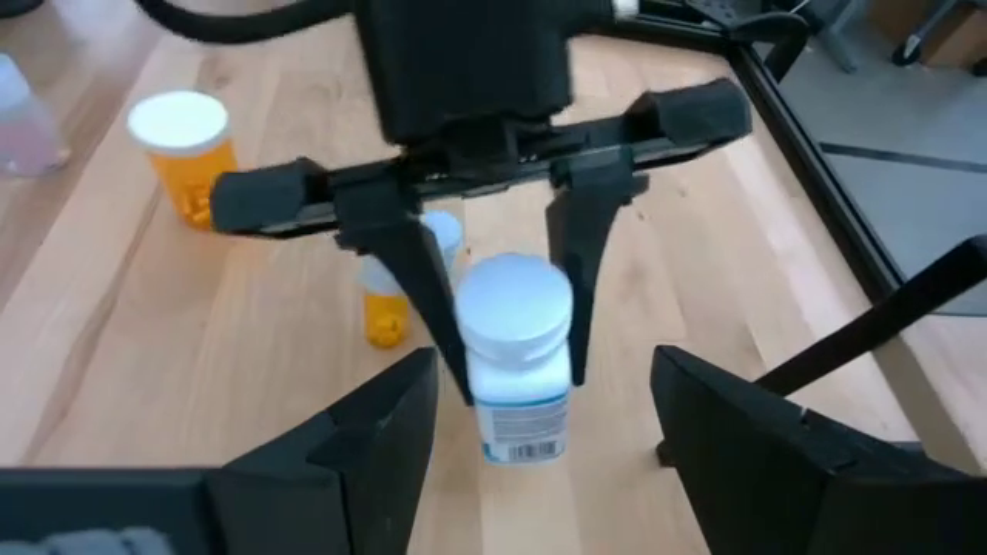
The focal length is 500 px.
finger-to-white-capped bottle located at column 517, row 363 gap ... 56 millimetres
